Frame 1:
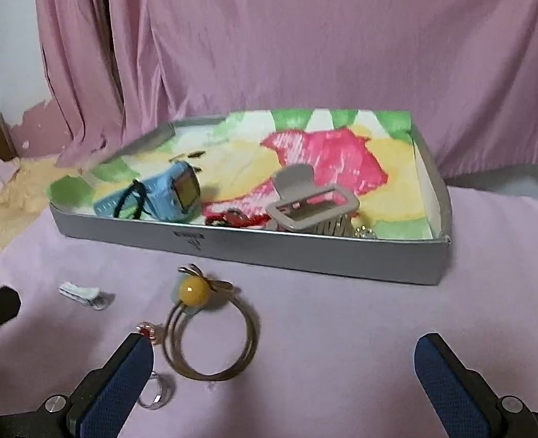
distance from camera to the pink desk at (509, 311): 5.8 inches.
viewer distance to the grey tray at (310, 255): 7.3 inches.
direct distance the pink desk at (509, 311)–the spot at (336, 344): 4.6 inches.
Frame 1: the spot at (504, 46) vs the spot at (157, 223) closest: The spot at (157, 223).
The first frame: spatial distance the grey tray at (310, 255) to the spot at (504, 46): 39.1 inches.
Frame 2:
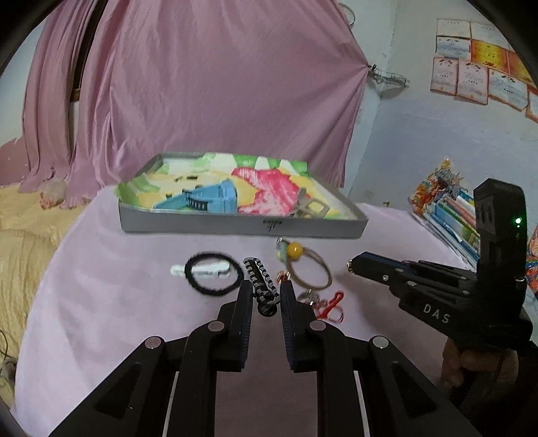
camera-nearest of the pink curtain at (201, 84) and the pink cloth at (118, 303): The pink cloth.
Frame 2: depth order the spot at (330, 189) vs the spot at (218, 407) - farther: The spot at (330, 189).
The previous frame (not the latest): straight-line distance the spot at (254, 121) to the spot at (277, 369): 13.0 inches.
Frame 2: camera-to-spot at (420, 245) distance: 14.3 inches.
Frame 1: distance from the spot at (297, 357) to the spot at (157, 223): 4.9 inches.
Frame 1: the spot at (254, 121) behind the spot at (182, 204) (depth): 5.9 inches.
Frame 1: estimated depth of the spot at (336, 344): 6.0 inches.
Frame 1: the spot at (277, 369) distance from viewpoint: 5.7 inches.
